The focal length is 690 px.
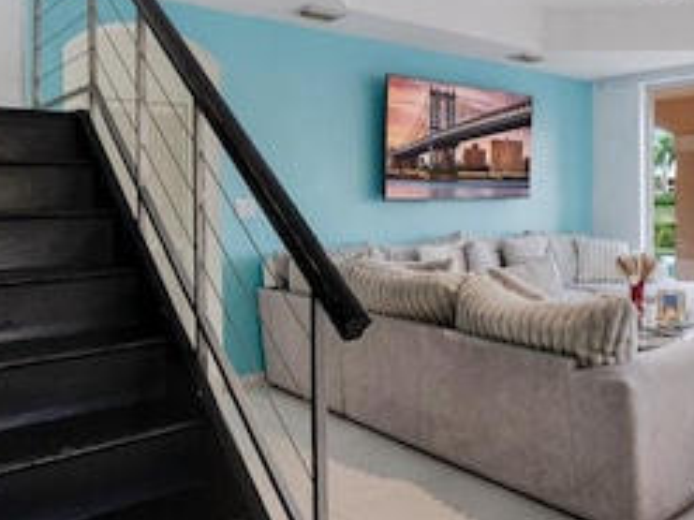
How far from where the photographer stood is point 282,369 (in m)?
4.66

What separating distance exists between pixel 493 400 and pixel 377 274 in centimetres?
110

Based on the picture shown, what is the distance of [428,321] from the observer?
3.31 meters

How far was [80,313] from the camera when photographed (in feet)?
7.59

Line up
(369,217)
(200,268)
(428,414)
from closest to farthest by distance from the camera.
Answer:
1. (200,268)
2. (428,414)
3. (369,217)

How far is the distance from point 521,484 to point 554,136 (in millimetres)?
4710

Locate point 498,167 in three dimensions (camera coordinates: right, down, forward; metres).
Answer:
(1.44, -0.86, 6.10)

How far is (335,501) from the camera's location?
9.73 feet

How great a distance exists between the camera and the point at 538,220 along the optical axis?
6629 mm

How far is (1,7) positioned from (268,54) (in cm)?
154

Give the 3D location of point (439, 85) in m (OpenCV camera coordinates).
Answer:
(0.83, -1.47, 5.62)

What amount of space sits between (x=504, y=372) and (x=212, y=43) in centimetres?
303

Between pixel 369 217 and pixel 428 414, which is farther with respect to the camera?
pixel 369 217

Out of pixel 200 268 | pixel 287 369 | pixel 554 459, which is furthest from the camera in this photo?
pixel 287 369

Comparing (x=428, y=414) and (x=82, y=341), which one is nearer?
(x=82, y=341)

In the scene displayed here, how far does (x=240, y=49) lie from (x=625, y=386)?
137 inches

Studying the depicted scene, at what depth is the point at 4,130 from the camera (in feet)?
9.30

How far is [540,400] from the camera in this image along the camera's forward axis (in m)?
2.66

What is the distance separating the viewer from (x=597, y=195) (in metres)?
7.03

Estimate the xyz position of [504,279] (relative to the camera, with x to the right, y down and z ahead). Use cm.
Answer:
(86, 10, 353)

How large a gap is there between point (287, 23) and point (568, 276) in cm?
342

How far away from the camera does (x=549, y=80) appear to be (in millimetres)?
6642
